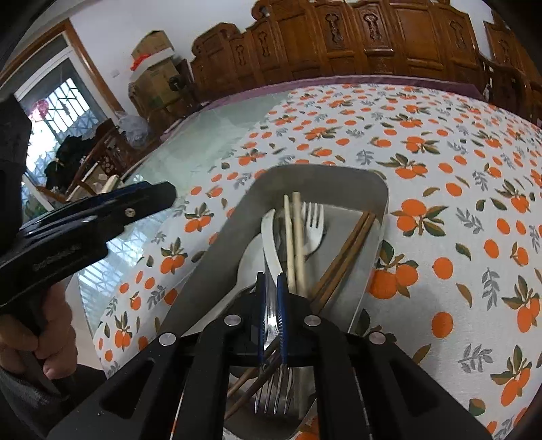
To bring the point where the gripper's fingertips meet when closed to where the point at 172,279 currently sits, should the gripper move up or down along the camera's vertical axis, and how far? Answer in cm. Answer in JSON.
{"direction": "down", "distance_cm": 2.7}

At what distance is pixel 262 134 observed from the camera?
39.0cm

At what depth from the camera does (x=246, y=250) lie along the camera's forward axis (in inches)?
8.02

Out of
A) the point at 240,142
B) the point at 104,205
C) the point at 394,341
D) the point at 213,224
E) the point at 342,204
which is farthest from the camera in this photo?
the point at 240,142

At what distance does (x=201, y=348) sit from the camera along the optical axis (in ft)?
0.198

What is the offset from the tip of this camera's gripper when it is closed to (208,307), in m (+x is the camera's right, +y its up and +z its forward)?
(-0.055, -0.033, 0.040)

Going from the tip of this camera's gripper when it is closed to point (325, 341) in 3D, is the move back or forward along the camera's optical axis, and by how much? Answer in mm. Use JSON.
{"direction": "back", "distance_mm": 65}

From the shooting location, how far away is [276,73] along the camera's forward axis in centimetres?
109.1

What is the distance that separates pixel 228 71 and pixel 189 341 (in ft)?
5.760

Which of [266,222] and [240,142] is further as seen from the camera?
[240,142]

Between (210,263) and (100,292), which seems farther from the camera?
(100,292)

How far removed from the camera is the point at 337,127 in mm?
314

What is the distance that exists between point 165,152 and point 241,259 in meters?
0.609

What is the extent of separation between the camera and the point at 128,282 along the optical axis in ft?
0.880

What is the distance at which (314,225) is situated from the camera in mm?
191

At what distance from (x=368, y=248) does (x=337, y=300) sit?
53 millimetres

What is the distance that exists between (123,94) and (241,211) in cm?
227.2

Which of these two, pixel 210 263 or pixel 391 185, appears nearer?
pixel 210 263

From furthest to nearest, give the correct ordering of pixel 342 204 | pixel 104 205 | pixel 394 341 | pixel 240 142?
pixel 240 142
pixel 342 204
pixel 394 341
pixel 104 205

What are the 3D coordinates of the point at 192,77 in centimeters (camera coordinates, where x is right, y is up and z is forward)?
(-71.2, 139.5, 145.5)

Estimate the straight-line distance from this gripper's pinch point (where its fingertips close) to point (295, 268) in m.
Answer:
0.041

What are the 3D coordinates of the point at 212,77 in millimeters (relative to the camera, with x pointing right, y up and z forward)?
(-477, 1266, 1358)

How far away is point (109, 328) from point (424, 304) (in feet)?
1.291

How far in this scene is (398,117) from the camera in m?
0.278

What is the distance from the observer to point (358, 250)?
17.1 centimetres

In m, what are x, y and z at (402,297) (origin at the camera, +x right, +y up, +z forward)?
(0.105, -0.054, 0.135)

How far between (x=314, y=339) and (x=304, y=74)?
1.364 meters
